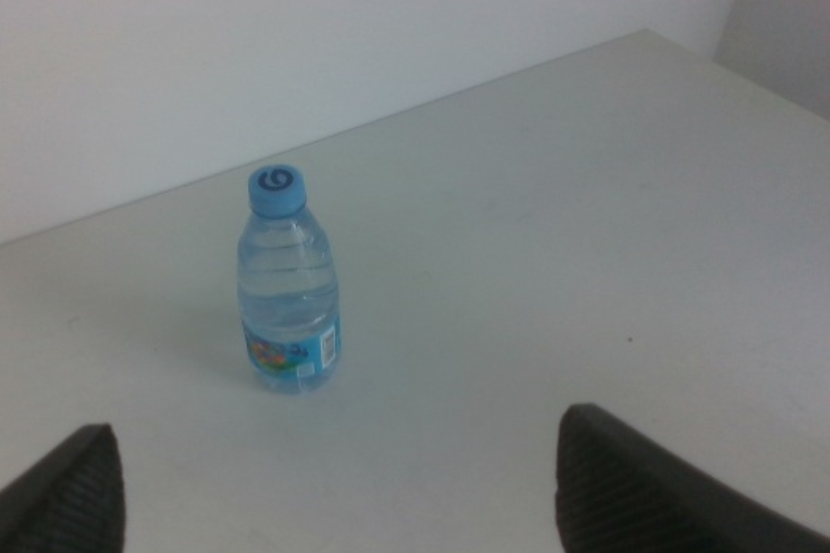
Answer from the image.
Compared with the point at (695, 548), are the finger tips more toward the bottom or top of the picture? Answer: top
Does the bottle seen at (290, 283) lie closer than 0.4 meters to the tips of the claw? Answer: yes
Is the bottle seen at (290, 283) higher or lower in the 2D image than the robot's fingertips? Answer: higher
